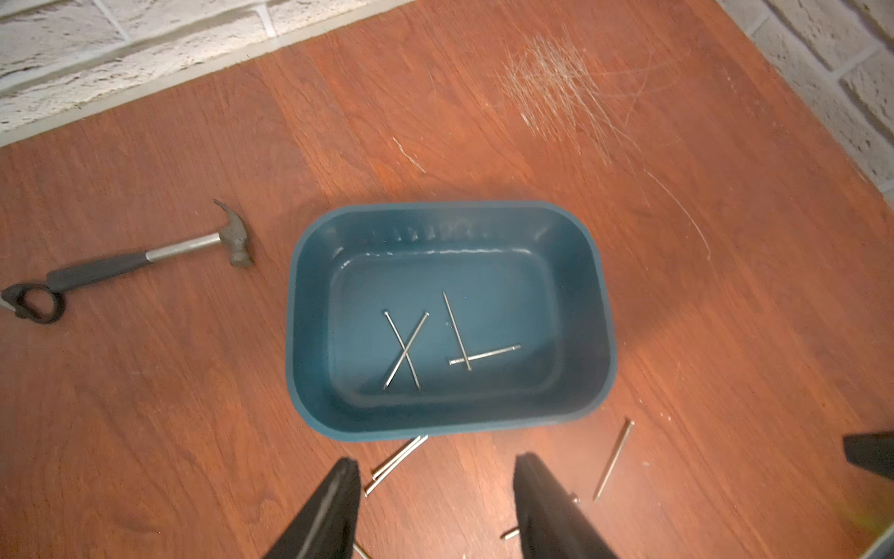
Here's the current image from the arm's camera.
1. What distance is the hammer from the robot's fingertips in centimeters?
Close to 38cm.
